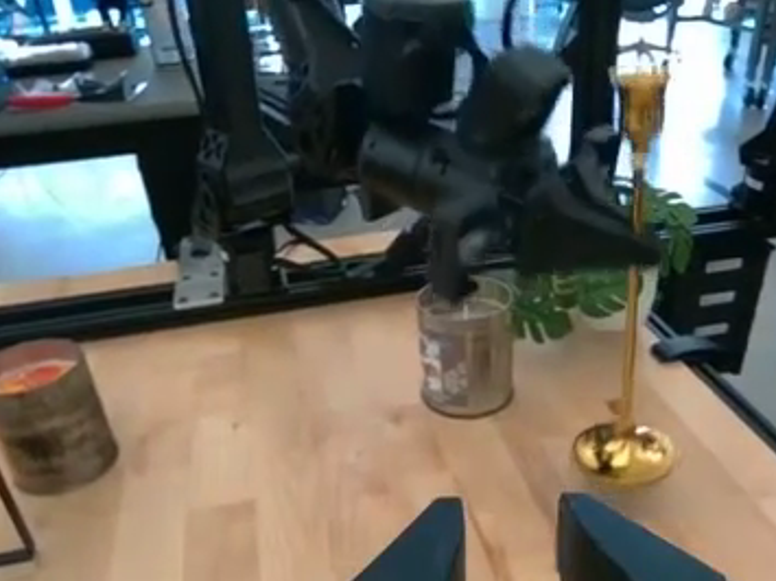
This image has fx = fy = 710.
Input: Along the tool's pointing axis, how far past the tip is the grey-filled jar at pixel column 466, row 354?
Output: around 16.6 in
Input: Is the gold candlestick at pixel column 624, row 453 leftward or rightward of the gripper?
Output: right
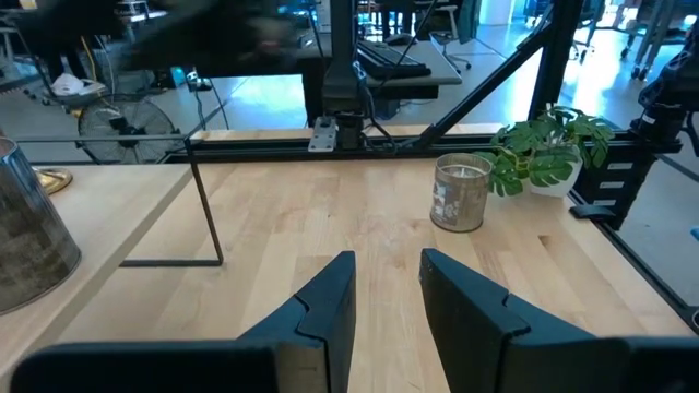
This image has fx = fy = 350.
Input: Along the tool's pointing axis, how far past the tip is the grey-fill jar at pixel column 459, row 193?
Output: around 13.8 in
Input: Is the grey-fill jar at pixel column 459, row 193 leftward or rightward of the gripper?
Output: right
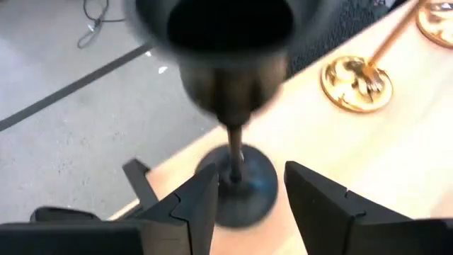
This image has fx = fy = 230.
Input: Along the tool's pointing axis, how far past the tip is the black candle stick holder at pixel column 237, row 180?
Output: around 1.9 in
